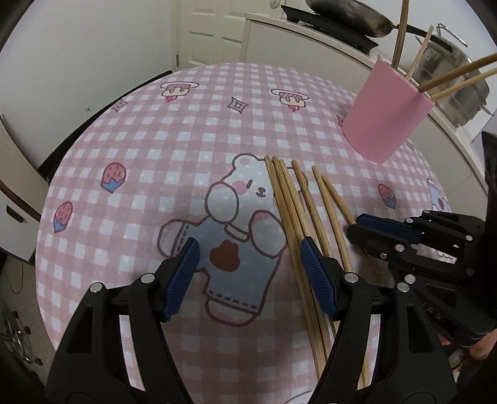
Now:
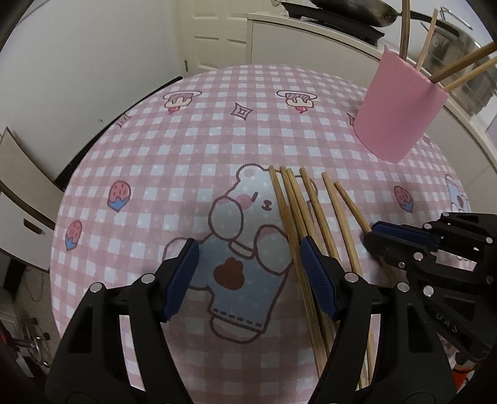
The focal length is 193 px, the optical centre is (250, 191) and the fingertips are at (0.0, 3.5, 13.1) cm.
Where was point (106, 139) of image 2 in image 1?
[101, 122]
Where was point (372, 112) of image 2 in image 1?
[361, 116]
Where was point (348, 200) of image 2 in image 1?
[335, 194]
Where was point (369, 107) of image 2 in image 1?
[358, 111]
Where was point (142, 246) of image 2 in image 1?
[137, 228]
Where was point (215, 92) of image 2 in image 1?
[212, 85]
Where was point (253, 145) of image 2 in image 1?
[248, 137]
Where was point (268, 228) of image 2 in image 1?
[262, 213]
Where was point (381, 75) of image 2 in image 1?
[372, 83]
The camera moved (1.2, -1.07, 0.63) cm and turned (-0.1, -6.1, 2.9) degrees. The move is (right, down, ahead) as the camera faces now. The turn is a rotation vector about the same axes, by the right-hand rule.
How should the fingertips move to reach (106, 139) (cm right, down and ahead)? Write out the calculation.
Match in image 1: (101, 122)
Lens distortion: too large to triangulate
Estimated depth: about 17.8 cm
Right of the camera: about -17.4 cm
Down from the camera: about -6.3 cm
From the fingertips = (right, down, depth) - fingertips = (-17.4, -6.3, 17.8) - (0.0, 3.5, 13.1) = (-17.4, -9.8, 4.7) cm
Is that point where the fingertips would close? no
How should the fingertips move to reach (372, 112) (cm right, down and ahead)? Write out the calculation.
Match in image 1: (361, 116)
Lens distortion: too large to triangulate
Estimated depth: about 15.7 cm
Right of the camera: about 12.6 cm
Down from the camera: about -8.1 cm
From the fingertips = (right, down, depth) - fingertips = (12.6, -8.1, 15.7) - (0.0, 3.5, 13.1) = (12.6, -11.6, 2.6) cm
Is that point where the fingertips would close? no
